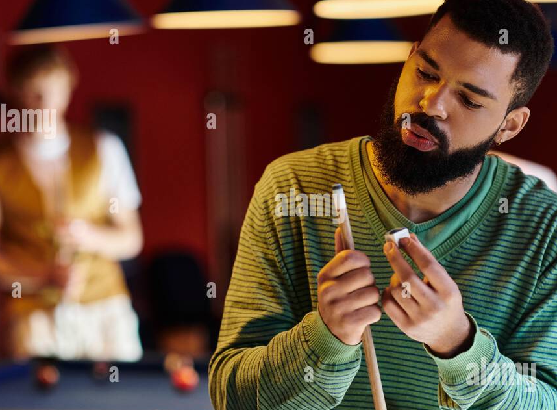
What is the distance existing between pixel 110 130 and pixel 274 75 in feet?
5.26

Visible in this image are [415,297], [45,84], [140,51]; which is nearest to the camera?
[415,297]

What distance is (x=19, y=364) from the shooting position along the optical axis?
12.2 feet

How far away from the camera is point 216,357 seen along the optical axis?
5.32 ft

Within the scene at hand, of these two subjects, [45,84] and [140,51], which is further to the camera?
[140,51]

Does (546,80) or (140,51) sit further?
(546,80)

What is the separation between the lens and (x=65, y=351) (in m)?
4.26

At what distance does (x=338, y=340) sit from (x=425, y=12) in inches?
59.1

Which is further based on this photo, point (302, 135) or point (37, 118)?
point (302, 135)

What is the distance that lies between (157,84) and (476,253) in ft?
19.1

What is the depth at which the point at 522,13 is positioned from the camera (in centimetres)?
153

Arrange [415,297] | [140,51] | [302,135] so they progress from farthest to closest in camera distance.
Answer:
[302,135] > [140,51] > [415,297]

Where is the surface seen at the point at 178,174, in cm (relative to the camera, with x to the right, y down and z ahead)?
(-63, -19, 742)

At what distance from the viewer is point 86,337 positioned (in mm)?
4290

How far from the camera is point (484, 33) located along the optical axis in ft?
4.94

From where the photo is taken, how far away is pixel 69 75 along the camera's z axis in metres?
4.01

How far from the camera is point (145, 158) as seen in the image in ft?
23.6

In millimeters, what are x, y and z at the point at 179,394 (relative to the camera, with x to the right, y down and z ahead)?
(-281, 537, 3300)

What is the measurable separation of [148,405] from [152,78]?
4307 mm

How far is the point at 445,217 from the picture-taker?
1.61 metres

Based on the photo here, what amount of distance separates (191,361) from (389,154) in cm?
216

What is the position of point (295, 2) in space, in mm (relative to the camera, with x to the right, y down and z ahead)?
(116, -1409, 8181)

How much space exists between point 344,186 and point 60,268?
2.60 metres
